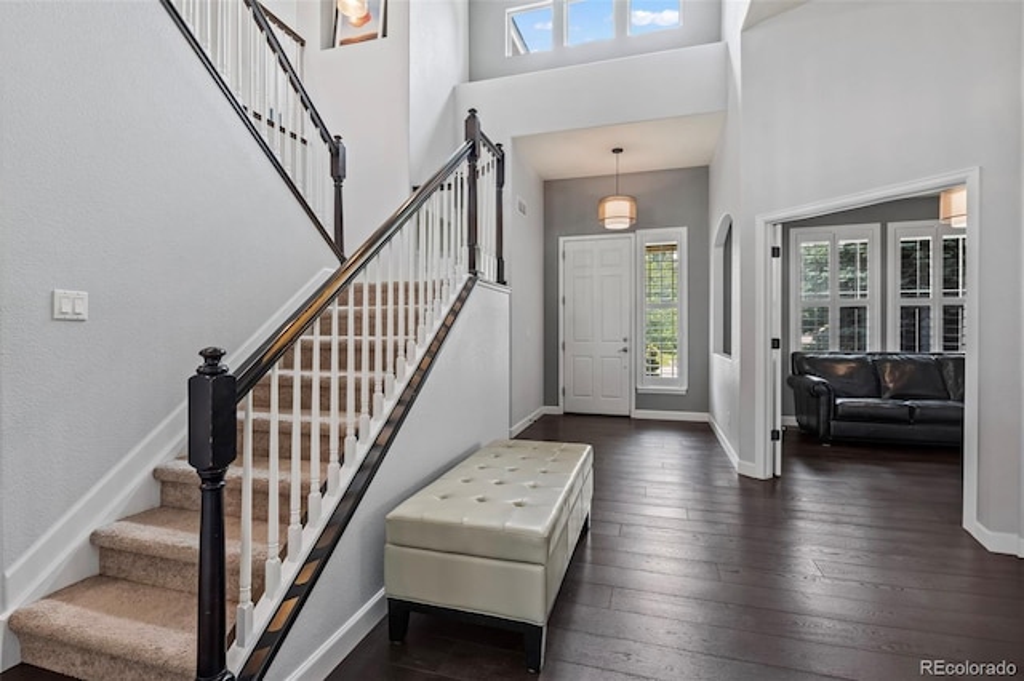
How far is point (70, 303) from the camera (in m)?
1.877
